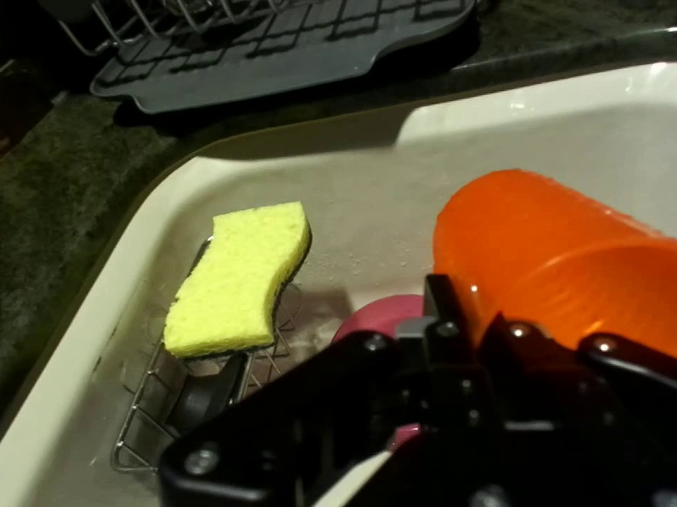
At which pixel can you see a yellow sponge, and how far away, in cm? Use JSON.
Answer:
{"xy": [240, 282], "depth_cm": 32.9}

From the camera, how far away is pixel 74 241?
0.316m

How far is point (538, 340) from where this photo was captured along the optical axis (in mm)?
122

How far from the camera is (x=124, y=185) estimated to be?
36.1 centimetres

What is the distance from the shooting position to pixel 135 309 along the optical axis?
0.332 meters

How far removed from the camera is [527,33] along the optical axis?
368 mm

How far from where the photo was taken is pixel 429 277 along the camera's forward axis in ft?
0.540

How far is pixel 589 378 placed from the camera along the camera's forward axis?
0.099m

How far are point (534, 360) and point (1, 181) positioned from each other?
1.401 feet

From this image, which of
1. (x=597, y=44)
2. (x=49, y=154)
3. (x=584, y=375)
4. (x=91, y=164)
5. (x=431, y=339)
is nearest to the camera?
(x=584, y=375)

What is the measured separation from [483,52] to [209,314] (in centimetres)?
26.0

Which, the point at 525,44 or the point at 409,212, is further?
the point at 409,212

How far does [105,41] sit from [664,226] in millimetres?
449

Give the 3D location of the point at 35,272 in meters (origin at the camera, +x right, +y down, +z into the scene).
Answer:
(-0.172, 0.011, 0.301)

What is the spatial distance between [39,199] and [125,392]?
0.155 meters

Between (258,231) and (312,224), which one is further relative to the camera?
(312,224)

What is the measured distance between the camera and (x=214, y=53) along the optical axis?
42.3cm

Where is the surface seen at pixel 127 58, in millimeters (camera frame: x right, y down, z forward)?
(-183, -171, 459)
